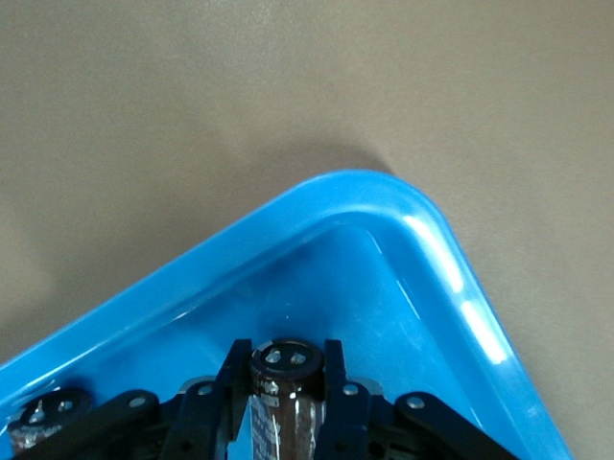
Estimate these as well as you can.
pixel x=599, y=112 z distance from camera: 14.2 centimetres
shallower of pixel x=364, y=172 and pixel x=55, y=388: pixel x=364, y=172
pixel x=578, y=98 distance from viewpoint: 14.1 centimetres
farthest of pixel x=235, y=435 and pixel x=459, y=410: pixel x=459, y=410
